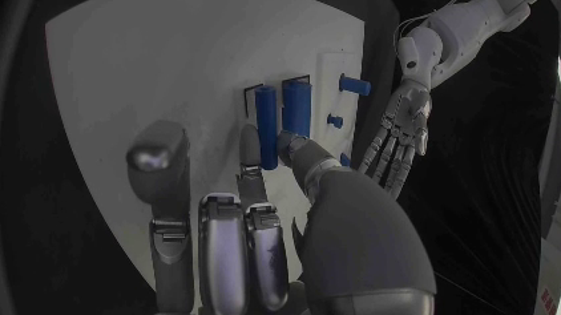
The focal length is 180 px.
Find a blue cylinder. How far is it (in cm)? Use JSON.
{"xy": [297, 95], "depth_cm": 14.2}
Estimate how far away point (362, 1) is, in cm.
24.7
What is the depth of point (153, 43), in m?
0.075
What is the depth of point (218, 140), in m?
0.133
